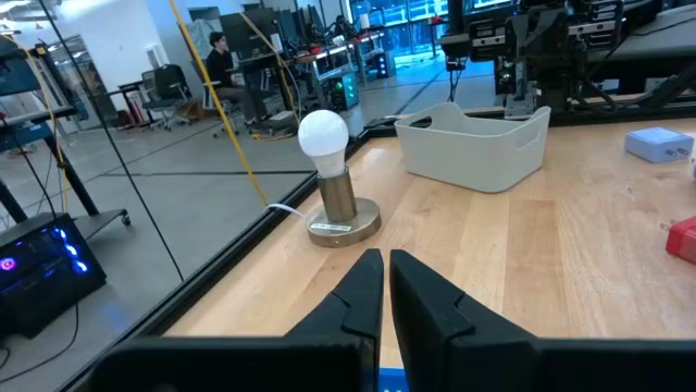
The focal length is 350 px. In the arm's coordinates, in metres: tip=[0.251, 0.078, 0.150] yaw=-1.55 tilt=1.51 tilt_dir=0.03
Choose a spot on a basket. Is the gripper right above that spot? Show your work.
Basket: at (474, 152)
Going straight down, the gripper lands: below the image
Offset right in the image: about 0.135 m
Offset up in the image: about 0.352 m
Image right, in the arm's axes = (cos(yaw), sin(yaw)) = (cos(-1.55), sin(-1.55)) = (0.021, -1.000)
Image up, in the arm's axes = (-sin(yaw), cos(yaw)) = (1.000, 0.021)
Move = offset right * image right + offset up * image up = 0.135 * (0.021, -1.000) + 0.352 * (1.000, 0.021) = (0.355, -0.128) m
Target = tip + move = (0.251, 0.078) + (0.355, -0.128) = (0.606, -0.050) m
Distance to move = sqrt(0.355^2 + (-0.128)^2) = 0.377 m
Lined up (within 0.02 m)? 0.377 >= 0.02, so no
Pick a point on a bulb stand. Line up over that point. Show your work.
Bulb stand: at (344, 222)
Going straight down, the gripper lands: below the image
Offset right in the image: about -0.047 m
Offset up in the image: about 0.302 m
Image right, in the arm's axes = (cos(yaw), sin(yaw)) = (cos(-1.55), sin(-1.55)) = (0.021, -1.000)
Image up, in the arm's axes = (-sin(yaw), cos(yaw)) = (1.000, 0.021)
Move = offset right * image right + offset up * image up = -0.047 * (0.021, -1.000) + 0.302 * (1.000, 0.021) = (0.301, 0.053) m
Target = tip + move = (0.251, 0.078) + (0.301, 0.053) = (0.552, 0.131) m
Distance to move = sqrt(0.301^2 + 0.053^2) = 0.306 m
Lined up to begin with (within 0.02 m)? 0.306 >= 0.02, so no
